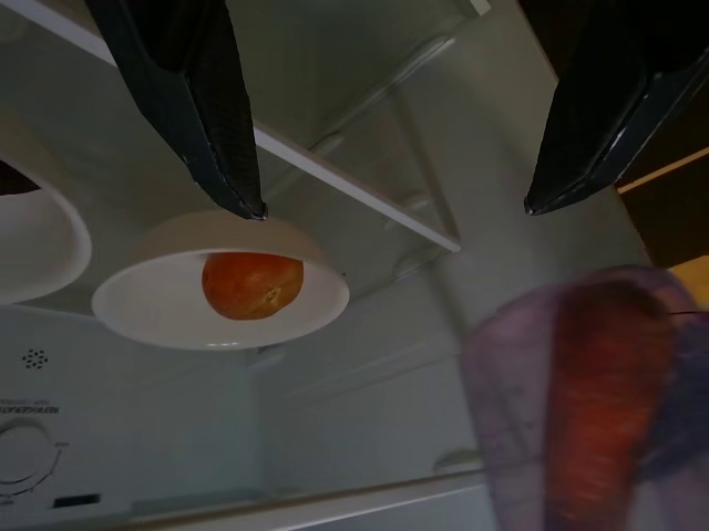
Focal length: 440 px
[request] Distance of the spot at <456, 304> from the lens? (in inches)
[reply] Somewhere near 14.8 inches.
[request] Distance of the spot at <222, 341> from the lens? (in inches)
[reply] Somewhere near 13.3 inches.
[request] Distance of the orange fruit @ <252, 285> from the lens? (in inches)
[reply] Somewhere near 10.7 inches.
[request] Distance of the spot at <636, 100> from the lens? (in inches)
[reply] Somewhere near 2.6 inches.
